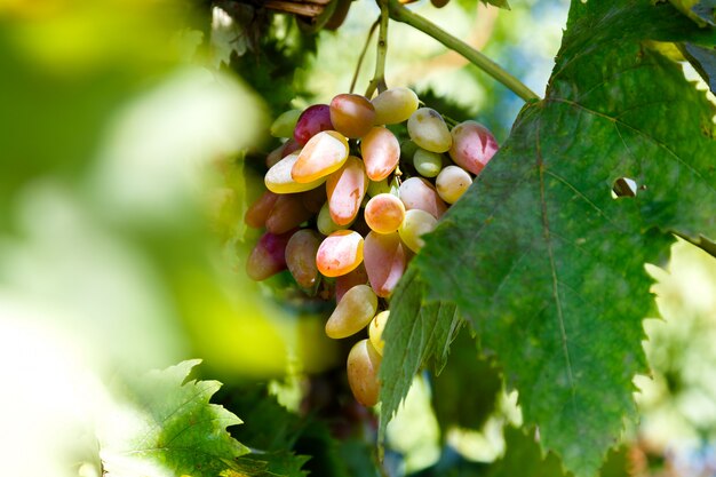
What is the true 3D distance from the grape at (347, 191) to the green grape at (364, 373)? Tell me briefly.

8 centimetres

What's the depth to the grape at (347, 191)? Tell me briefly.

Roughly 63 centimetres from the viewpoint.

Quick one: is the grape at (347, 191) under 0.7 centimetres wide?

no

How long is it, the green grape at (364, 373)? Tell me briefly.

Around 3 centimetres, longest side.

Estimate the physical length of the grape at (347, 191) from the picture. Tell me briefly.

close to 3 centimetres

